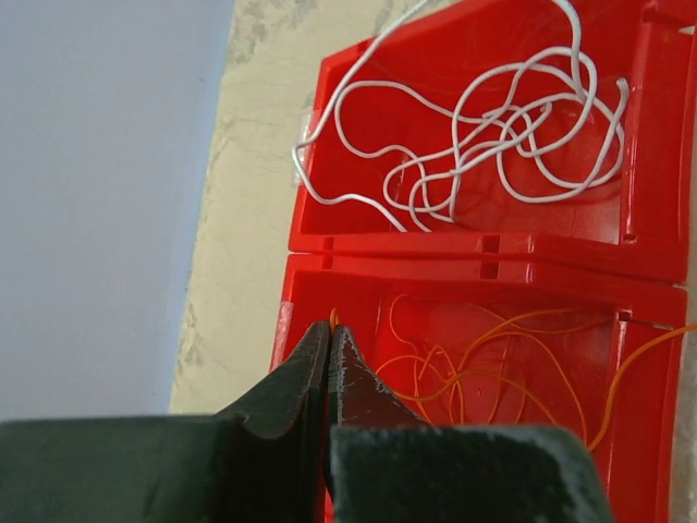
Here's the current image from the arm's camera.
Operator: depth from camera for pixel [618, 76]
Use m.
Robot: Close to 0.193 meters.
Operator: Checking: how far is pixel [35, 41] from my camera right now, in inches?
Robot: That's 16.5 inches.
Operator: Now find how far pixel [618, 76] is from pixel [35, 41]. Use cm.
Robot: Best guess: 51.4 centimeters.
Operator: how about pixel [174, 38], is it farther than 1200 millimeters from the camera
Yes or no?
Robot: No
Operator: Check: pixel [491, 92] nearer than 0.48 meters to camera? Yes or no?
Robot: Yes
